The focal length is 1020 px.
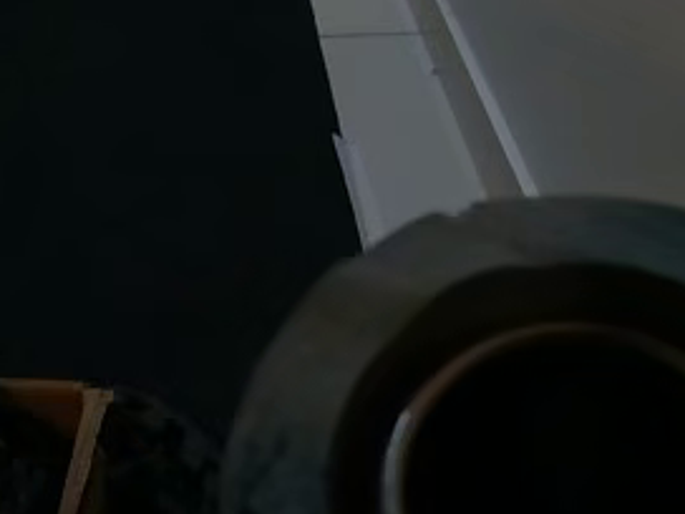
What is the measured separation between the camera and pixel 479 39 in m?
1.25

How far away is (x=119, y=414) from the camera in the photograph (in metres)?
0.93

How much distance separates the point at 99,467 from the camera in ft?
2.54

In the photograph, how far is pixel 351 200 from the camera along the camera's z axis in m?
1.21

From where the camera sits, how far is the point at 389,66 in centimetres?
141.8
